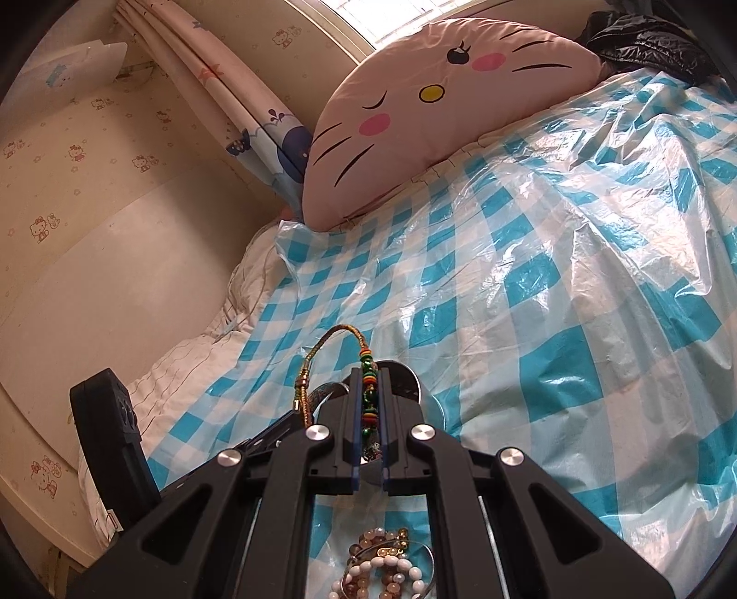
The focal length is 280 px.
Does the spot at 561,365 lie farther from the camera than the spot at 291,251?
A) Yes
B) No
B)
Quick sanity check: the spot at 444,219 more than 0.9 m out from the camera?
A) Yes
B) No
B)
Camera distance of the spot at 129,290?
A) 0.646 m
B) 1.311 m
A)
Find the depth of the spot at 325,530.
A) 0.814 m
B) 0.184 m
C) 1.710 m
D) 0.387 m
B)
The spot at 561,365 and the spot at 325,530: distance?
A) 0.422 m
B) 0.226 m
B)
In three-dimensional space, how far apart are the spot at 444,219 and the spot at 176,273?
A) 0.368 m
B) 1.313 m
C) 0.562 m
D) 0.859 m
D)
